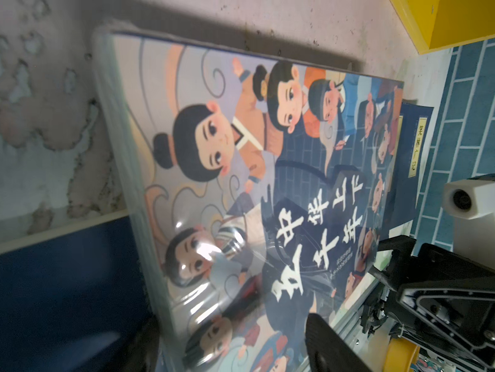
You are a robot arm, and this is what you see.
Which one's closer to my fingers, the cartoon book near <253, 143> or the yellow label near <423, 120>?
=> The cartoon book is the nearer one.
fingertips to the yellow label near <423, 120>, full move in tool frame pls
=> The gripper should go 316 mm right, 48 mm up and 296 mm forward.
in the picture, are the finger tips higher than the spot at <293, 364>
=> Yes.
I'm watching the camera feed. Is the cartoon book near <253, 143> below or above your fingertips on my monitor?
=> The cartoon book near <253, 143> appears above the fingertips in the photo.
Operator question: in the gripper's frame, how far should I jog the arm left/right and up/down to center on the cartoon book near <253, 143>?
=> In the end effector's frame, pointing the fingers straight at the cartoon book near <253, 143> calls for a shift of 10 mm right and 69 mm up.
